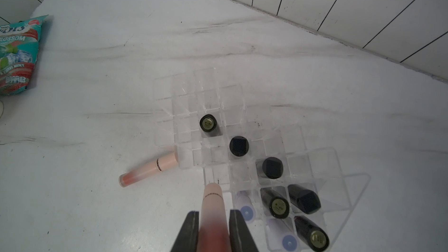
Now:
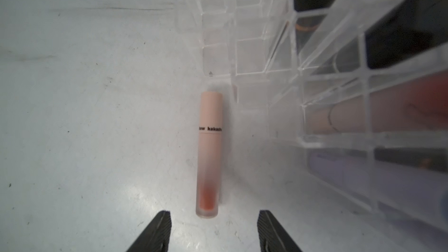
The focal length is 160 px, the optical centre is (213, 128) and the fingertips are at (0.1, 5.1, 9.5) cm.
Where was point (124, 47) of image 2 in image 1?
[128, 135]
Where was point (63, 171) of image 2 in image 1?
[86, 218]
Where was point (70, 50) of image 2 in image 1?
[94, 139]
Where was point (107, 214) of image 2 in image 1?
[116, 244]
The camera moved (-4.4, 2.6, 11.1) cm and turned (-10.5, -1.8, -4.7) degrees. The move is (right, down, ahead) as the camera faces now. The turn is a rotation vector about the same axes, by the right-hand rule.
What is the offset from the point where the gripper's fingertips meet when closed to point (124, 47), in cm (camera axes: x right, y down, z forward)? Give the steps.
In image 1: (128, 135)
Lens distortion: small, but non-square pixels can throw off triangulation
Depth by eye ≈ 15.8 cm
Right of the camera ≈ -8.8 cm
Down from the camera ≈ -7.5 cm
Offset = (right, down, depth) − fingertips = (-8.8, -7.5, 15.8) − (0.1, 5.1, 9.5) = (-8.9, -12.6, 6.3) cm
Between the fingers? no
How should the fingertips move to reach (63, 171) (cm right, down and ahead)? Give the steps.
In image 1: (86, 218)
Lens distortion: small
With the camera's turn undone = (86, 218) rotated by (10.5, 1.8, 4.7) degrees = (98, 172)
Parallax in x = 98 − 63 = 35 px
Pixels from centre = 98 − 213 = -115 px
Depth = (focal length × move right − pixels from centre × move ahead) / parallax = (160 × (-4.4) − (-115) × 11.1) / 35 = (-704 − (-1276.5)) / 35 = 572.5 / 35 = 16.4 cm
Right of the camera ≈ -15.5 cm
Down from the camera ≈ 4.2 cm
Offset = (right, down, depth) − fingertips = (-15.5, 4.2, 16.4) − (0.1, 5.1, 9.5) = (-15.6, -0.9, 6.9) cm
Between the fingers? no
